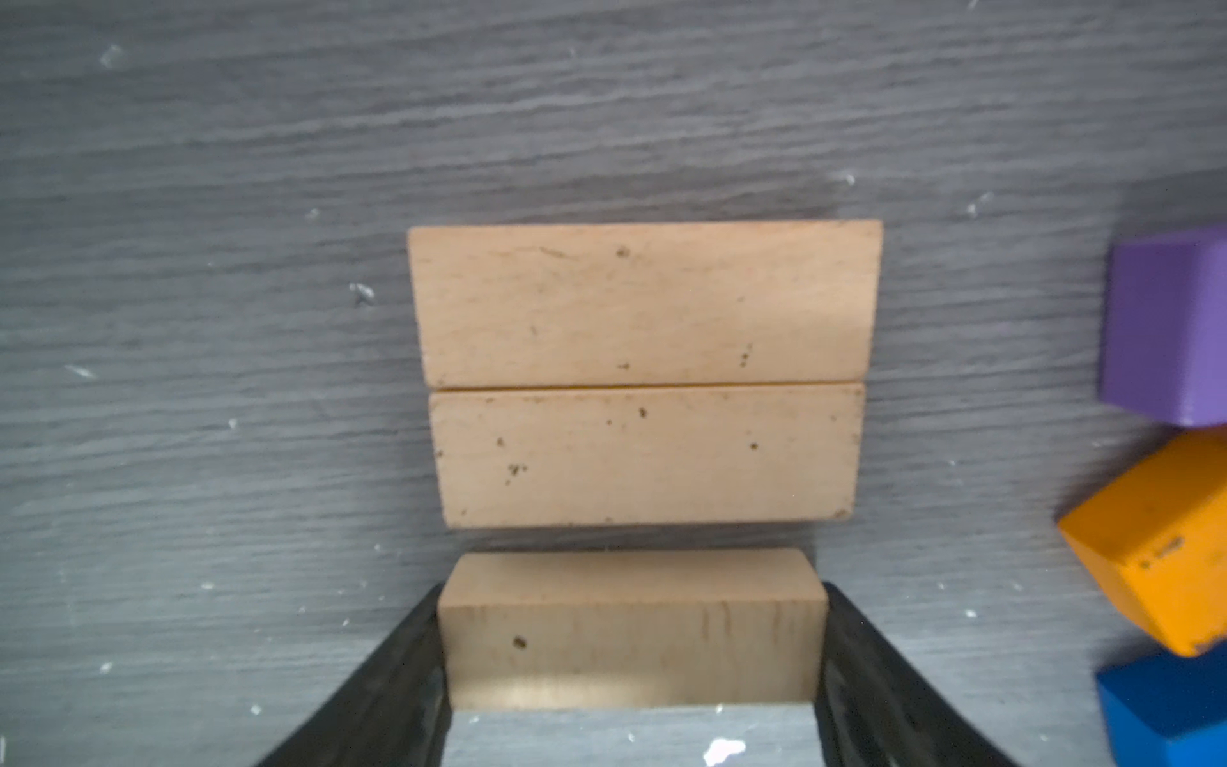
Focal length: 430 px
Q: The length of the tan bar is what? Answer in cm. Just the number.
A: 7.4
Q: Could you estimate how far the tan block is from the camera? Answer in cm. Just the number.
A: 7.9
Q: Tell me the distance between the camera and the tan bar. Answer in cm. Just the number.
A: 7.5
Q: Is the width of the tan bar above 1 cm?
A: Yes
